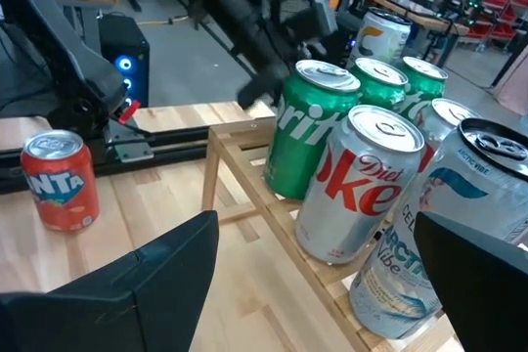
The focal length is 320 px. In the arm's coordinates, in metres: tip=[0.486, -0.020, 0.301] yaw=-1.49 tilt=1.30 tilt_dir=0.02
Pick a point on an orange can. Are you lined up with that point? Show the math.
Orange can: at (57, 162)
Spot straight below the gripper: below the picture
Offset right in the picture ≈ -0.237 m
Offset up in the picture ≈ 0.201 m
Picture right, in the arm's axes = (cos(yaw), sin(yaw)) = (cos(-1.49), sin(-1.49)) = (0.081, -0.997)
Picture up, in the arm's axes = (-sin(yaw), cos(yaw)) = (0.997, 0.081)
Move = offset right × picture right + offset up × picture up = -0.237 × (0.081, -0.997) + 0.201 × (0.997, 0.081) = (0.181, 0.253) m
New position = tip + move = (0.486, -0.020) + (0.181, 0.253) = (0.667, 0.233) m
Length of the move = √(0.181² + 0.253²) = 0.311 m
Lined up (within 0.02 m)? 0.311 ≥ 0.02, so no
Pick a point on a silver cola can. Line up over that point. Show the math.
Silver cola can: at (368, 166)
Spot straight below the gripper: below the picture
Offset right in the picture ≈ 0.042 m
Offset up in the picture ≈ 0.087 m
Picture right, in the arm's axes = (cos(yaw), sin(yaw)) = (cos(-1.49), sin(-1.49)) = (0.081, -0.997)
Picture up, in the arm's axes = (-sin(yaw), cos(yaw)) = (0.997, 0.081)
Move = offset right × picture right + offset up × picture up = 0.042 × (0.081, -0.997) + 0.087 × (0.997, 0.081) = (0.090, -0.035) m
New position = tip + move = (0.486, -0.020) + (0.090, -0.035) = (0.576, -0.055) m
Length of the move = √(0.090² + (-0.035)²) = 0.097 m
Lined up before moving (within 0.02 m)? 0.097 ≥ 0.02, so no
